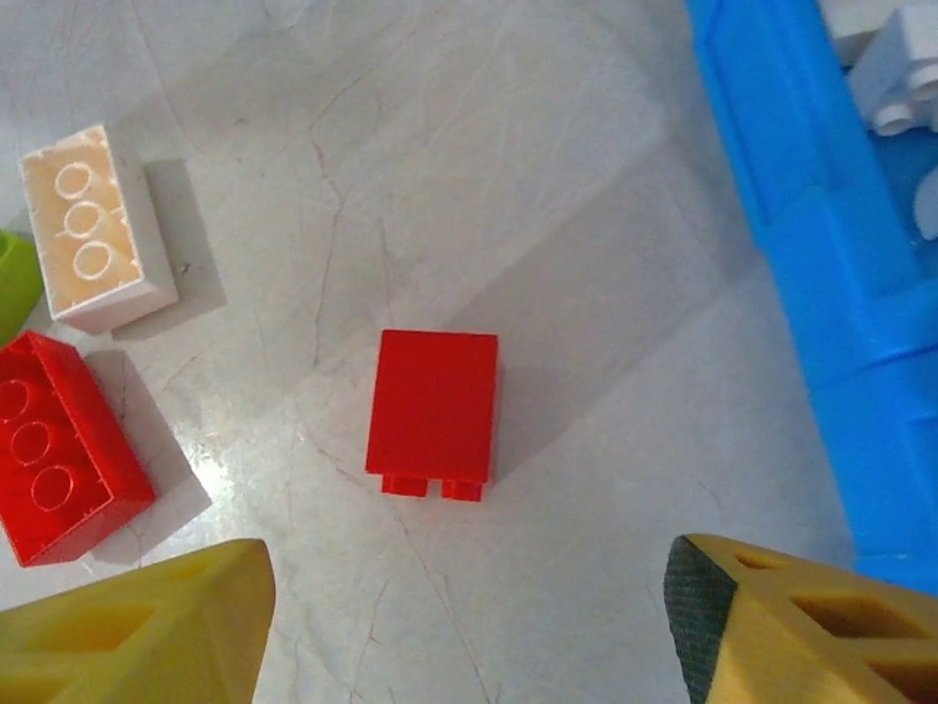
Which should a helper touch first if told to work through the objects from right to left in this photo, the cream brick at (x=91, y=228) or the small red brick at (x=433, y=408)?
the small red brick
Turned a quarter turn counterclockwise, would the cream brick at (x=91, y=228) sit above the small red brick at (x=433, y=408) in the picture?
no
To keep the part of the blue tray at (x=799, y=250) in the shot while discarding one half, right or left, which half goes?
left
